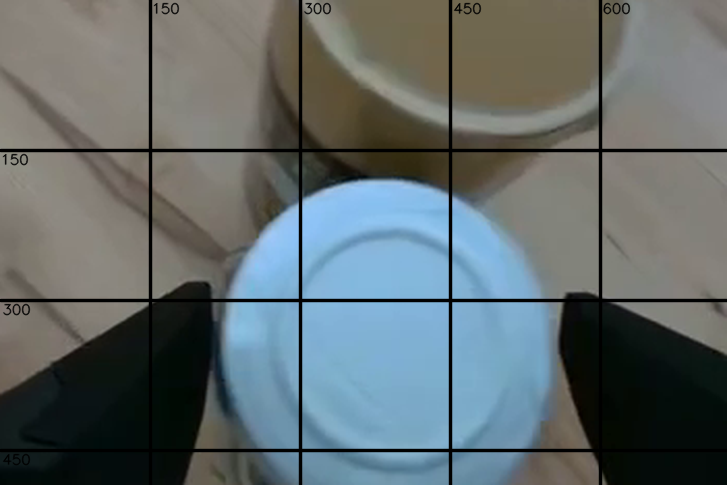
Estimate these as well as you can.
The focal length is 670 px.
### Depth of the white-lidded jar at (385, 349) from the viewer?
0.086m

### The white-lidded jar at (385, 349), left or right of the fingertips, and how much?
left: 0.003m

